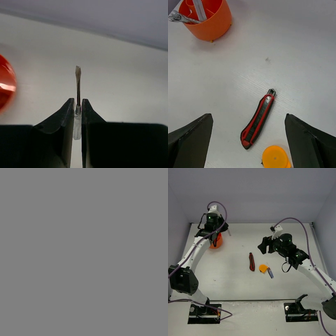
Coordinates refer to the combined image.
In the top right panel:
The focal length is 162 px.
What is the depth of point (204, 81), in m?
0.490
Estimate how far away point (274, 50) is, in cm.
46.1
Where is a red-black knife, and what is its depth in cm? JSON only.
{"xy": [258, 119], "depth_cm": 39.2}
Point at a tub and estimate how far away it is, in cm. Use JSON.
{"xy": [210, 17], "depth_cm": 44.5}
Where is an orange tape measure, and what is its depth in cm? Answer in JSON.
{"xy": [275, 160], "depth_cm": 34.7}
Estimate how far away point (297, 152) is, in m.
0.110
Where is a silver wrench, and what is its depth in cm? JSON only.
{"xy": [179, 17], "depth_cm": 44.2}
